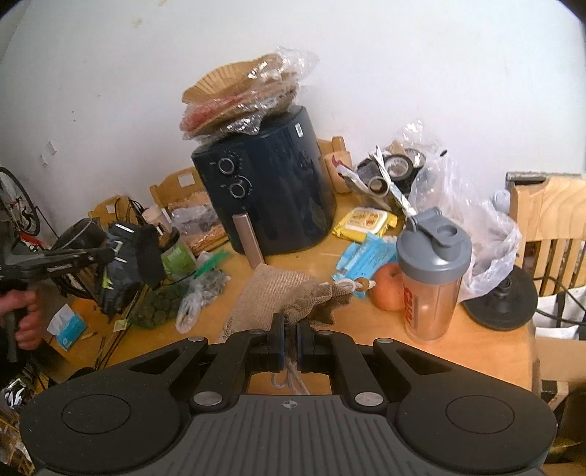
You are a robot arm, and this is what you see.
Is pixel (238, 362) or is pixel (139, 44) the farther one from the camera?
Pixel (139, 44).

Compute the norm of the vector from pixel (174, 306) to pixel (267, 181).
34.1 cm.

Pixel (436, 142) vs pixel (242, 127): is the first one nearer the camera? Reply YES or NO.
NO.

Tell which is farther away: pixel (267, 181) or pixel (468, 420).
Pixel (267, 181).

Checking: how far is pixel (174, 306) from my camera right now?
57.1 cm.

